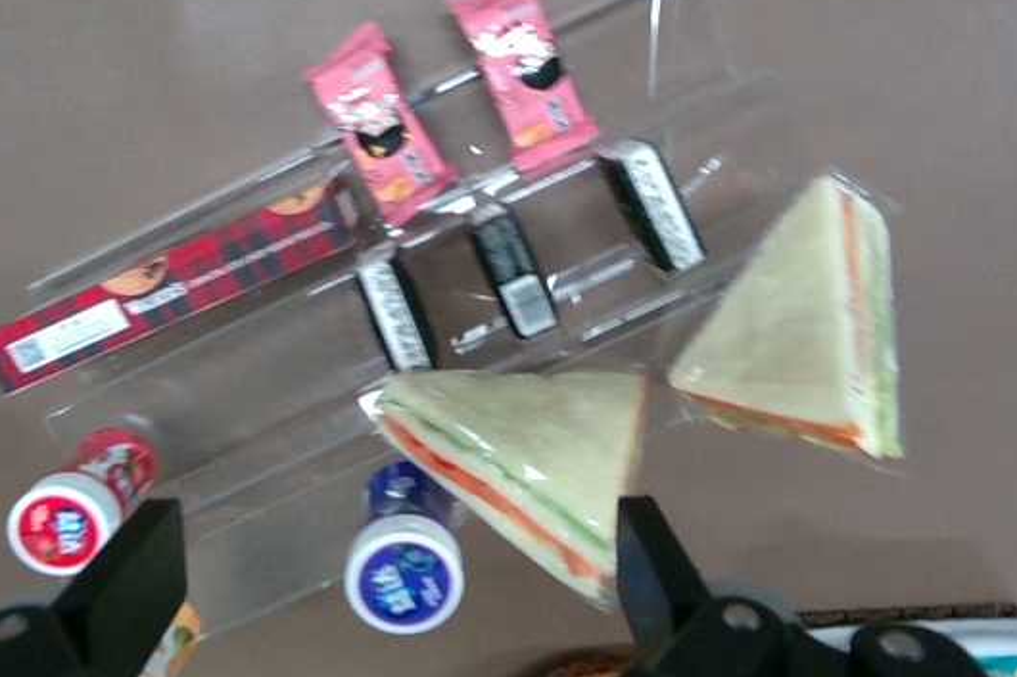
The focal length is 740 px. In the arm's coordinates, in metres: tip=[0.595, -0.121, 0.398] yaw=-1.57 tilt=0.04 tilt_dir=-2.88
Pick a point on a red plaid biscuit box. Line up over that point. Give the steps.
Red plaid biscuit box: at (298, 231)
Going straight down, the gripper lands at: (437, 236)
Offset right in the picture: about -0.081 m
Offset up in the picture: about 0.019 m
Picture right, in the arm's axes = (cos(yaw), sin(yaw)) = (cos(-1.57), sin(-1.57)) = (0.001, -1.000)
Picture up, in the arm's axes = (-sin(yaw), cos(yaw)) = (1.000, 0.001)
Move = offset right * picture right + offset up * picture up = -0.081 * (0.001, -1.000) + 0.019 * (1.000, 0.001) = (0.019, 0.081) m
Goal = tip + move = (0.595, -0.121) + (0.019, 0.081) = (0.614, -0.040) m
Length of the move = sqrt(0.019^2 + 0.081^2) = 0.083 m
Lined up to begin with (within 0.02 m)? 0.083 >= 0.02, so no
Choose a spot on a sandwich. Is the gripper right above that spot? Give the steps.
Sandwich: at (793, 355)
Going straight down, the gripper lands at: (437, 236)
Offset right in the picture: about 0.172 m
Offset up in the picture: about -0.031 m
Picture right, in the arm's axes = (cos(yaw), sin(yaw)) = (cos(-1.57), sin(-1.57)) = (0.001, -1.000)
Picture up, in the arm's axes = (-sin(yaw), cos(yaw)) = (1.000, 0.001)
Move = offset right * picture right + offset up * picture up = 0.172 * (0.001, -1.000) + (-0.031) * (1.000, 0.001) = (-0.031, -0.172) m
Goal = tip + move = (0.595, -0.121) + (-0.031, -0.172) = (0.564, -0.293) m
Length of the move = sqrt((-0.031)^2 + (-0.172)^2) = 0.175 m
Lined up (within 0.02 m)? 0.175 >= 0.02, so no
